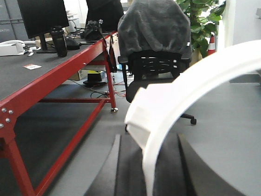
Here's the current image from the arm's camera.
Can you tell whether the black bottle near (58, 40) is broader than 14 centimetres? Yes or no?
no
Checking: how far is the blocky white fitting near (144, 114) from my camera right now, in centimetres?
About 8.9 centimetres from the camera.
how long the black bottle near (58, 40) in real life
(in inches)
7.9 inches or so.
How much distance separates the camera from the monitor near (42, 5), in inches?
It's roughly 63.1 inches from the lens.
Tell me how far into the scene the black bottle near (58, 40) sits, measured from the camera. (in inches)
Roughly 60.4 inches from the viewpoint.
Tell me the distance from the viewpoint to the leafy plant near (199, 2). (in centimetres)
Depth: 261.6 centimetres.
